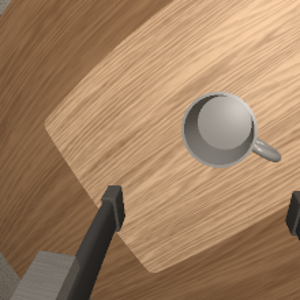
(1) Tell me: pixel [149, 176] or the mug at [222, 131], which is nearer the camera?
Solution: The mug at [222, 131] is in front.
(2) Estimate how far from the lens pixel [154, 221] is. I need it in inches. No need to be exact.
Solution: Somewhere near 15 in.
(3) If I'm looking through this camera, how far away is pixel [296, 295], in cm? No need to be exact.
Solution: It's 32 cm away.
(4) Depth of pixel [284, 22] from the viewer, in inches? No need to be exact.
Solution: Maybe 10 in.
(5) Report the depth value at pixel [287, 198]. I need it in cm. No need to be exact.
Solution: It's 30 cm away.
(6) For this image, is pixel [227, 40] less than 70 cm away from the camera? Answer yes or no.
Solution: yes
